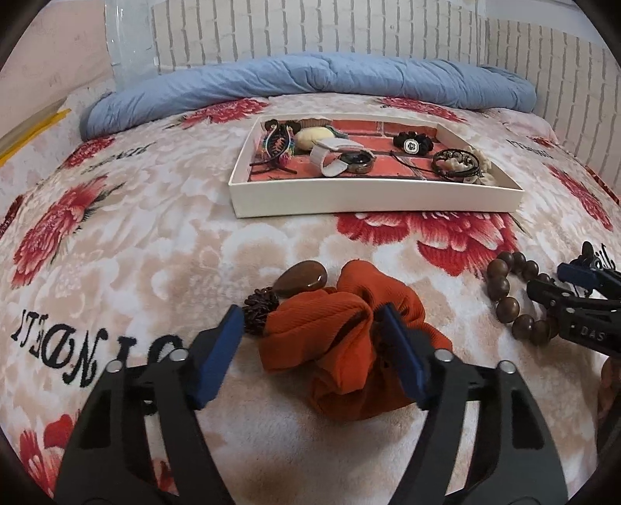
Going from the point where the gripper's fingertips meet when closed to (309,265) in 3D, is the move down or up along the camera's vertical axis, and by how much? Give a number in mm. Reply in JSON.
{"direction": "up", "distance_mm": 23}

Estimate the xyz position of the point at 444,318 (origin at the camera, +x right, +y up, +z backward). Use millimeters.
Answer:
(89, -47, -136)

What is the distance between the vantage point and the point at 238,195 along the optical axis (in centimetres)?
18.8

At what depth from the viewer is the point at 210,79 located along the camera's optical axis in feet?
1.936

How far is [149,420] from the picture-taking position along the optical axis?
8.6cm

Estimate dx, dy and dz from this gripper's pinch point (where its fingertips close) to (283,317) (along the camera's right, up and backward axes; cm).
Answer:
(-1.1, 0.6, 3.5)

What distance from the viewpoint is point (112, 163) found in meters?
0.360

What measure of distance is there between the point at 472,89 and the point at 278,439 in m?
1.082

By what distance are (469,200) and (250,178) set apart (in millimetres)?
238

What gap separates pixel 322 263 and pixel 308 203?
56mm

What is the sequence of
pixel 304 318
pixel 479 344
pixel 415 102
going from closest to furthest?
pixel 304 318
pixel 479 344
pixel 415 102

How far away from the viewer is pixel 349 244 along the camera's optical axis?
0.614 ft

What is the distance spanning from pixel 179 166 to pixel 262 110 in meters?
0.325

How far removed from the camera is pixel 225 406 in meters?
0.101

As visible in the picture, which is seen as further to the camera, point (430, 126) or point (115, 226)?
point (430, 126)

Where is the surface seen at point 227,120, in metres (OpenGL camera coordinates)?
(-0.187, 0.288, -0.467)

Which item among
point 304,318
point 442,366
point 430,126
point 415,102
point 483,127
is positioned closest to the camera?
point 442,366

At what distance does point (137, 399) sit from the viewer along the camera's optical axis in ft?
0.175

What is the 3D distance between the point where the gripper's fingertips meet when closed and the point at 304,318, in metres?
0.039

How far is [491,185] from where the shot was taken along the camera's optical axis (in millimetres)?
241

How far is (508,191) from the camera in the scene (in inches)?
7.69

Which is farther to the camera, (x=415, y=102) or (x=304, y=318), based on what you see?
(x=415, y=102)

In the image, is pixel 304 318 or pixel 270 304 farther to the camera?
pixel 270 304

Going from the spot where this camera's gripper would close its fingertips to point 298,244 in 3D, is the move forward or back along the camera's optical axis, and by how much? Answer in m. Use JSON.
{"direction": "forward", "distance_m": 0.057}

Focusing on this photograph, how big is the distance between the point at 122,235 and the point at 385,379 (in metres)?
0.264

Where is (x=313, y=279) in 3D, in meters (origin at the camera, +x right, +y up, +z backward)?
(0.002, -0.021, -0.156)

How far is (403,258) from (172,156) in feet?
1.240
